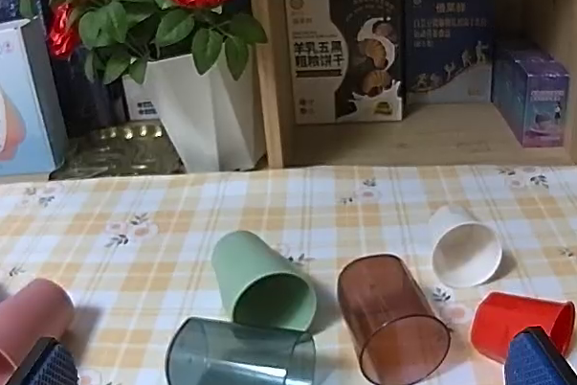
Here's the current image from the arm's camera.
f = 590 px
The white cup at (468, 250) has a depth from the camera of 52.3 cm.
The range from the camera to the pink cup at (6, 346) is 39.7 cm.
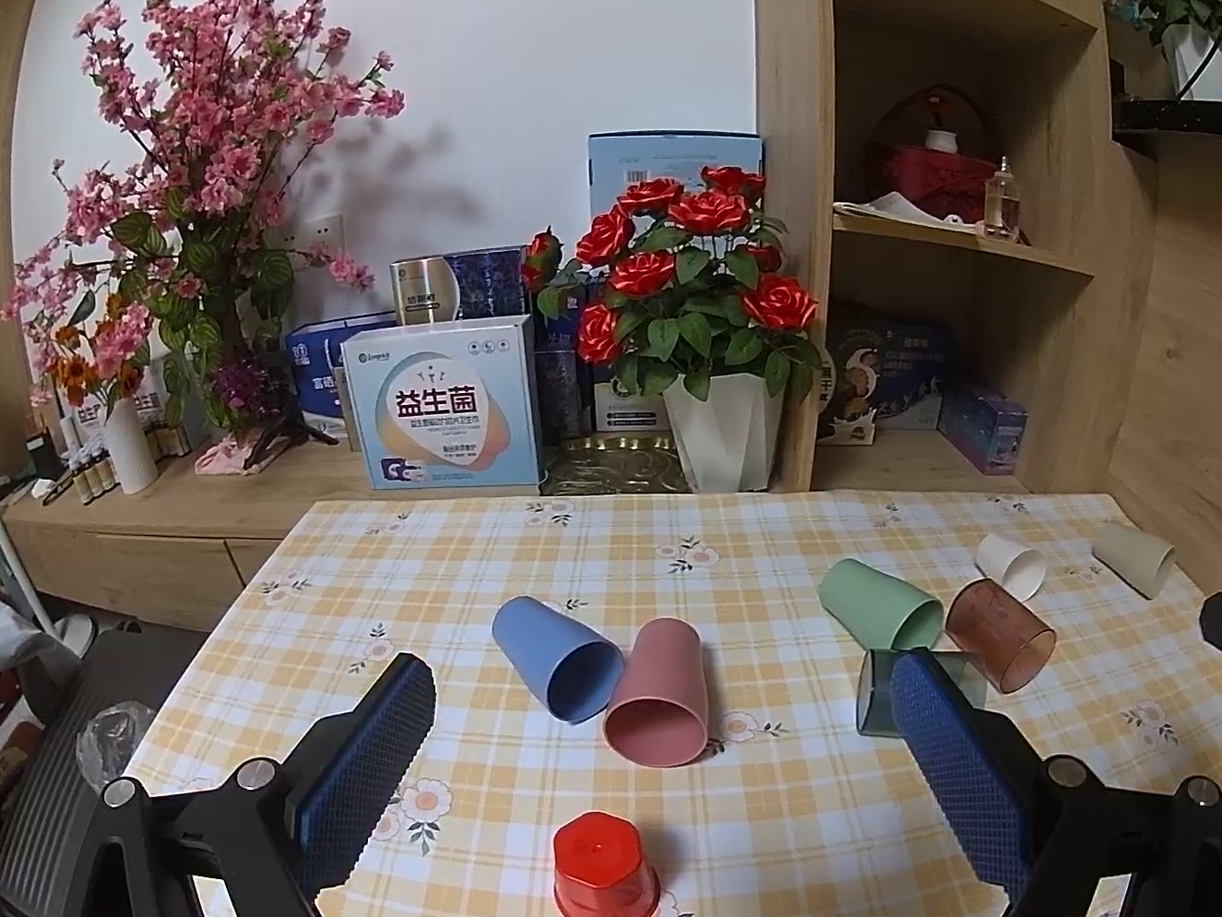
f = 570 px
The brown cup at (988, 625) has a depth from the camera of 41.5 cm.
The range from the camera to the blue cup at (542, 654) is 39.1 cm.
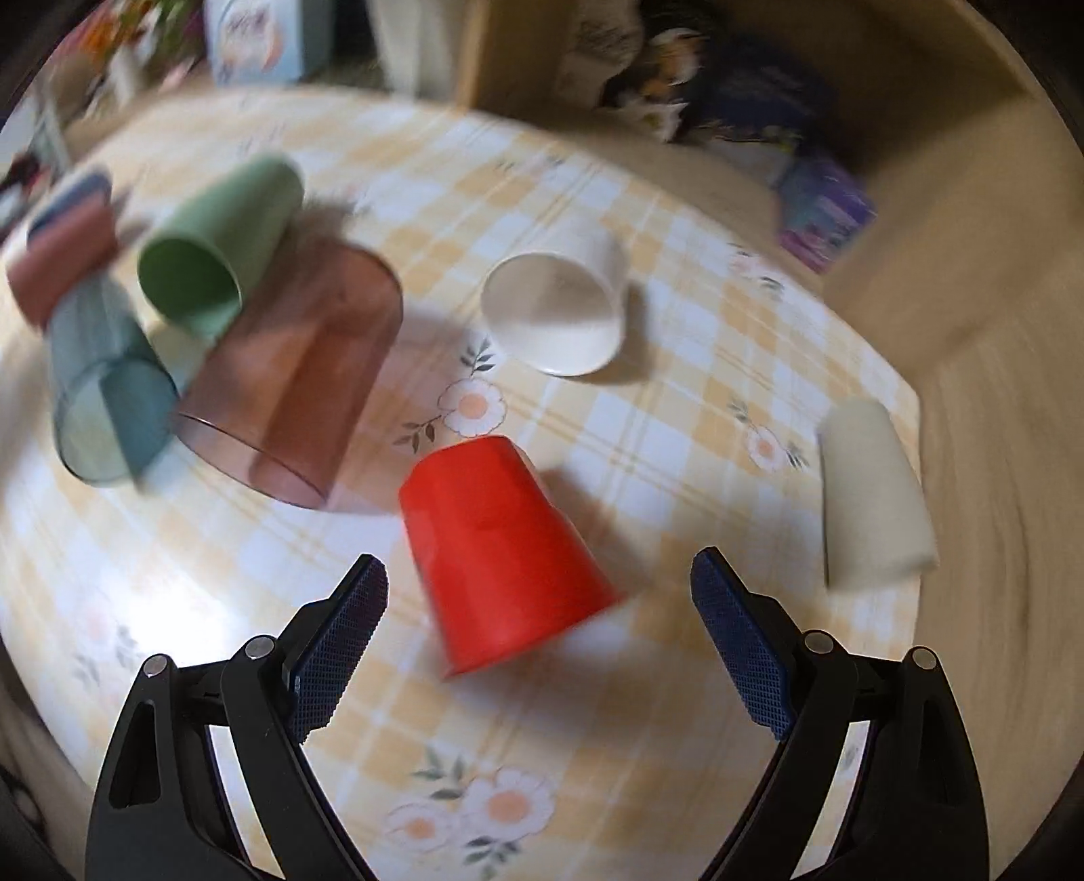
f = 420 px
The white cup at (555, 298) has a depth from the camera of 17.5 cm.
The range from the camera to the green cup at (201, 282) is 15.7 cm.
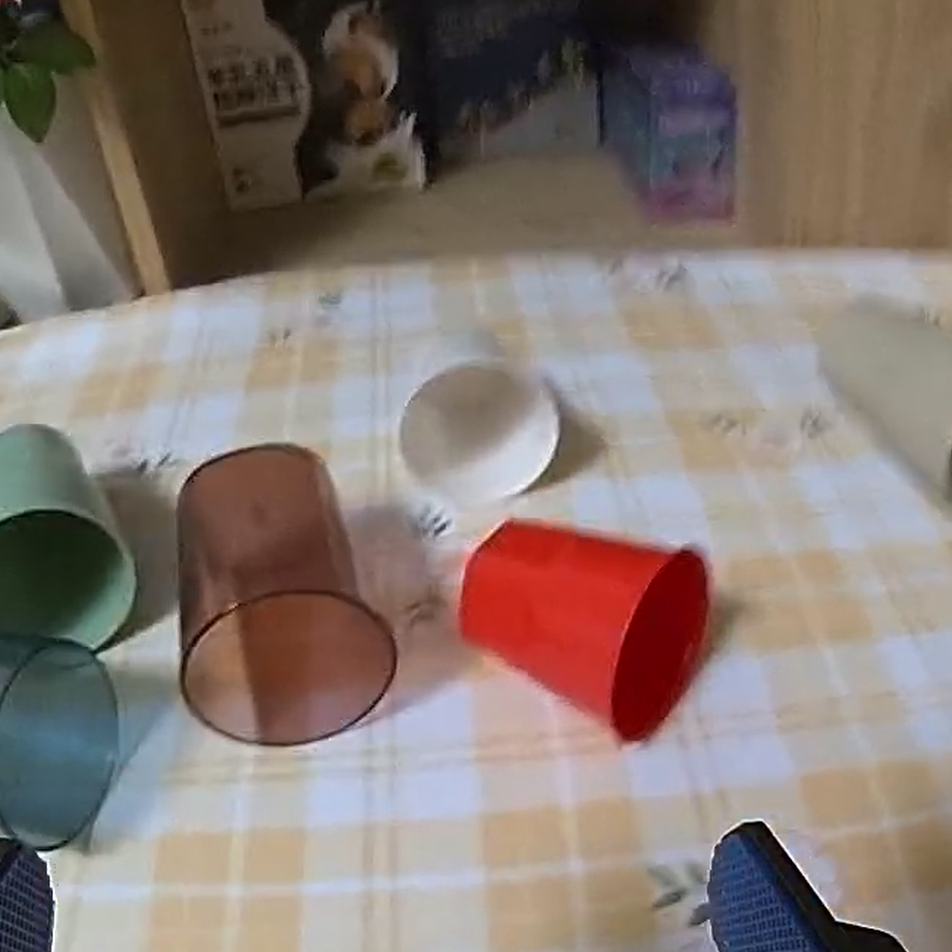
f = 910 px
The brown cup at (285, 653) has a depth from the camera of 28.1 cm.
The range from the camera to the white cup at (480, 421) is 37.2 cm.
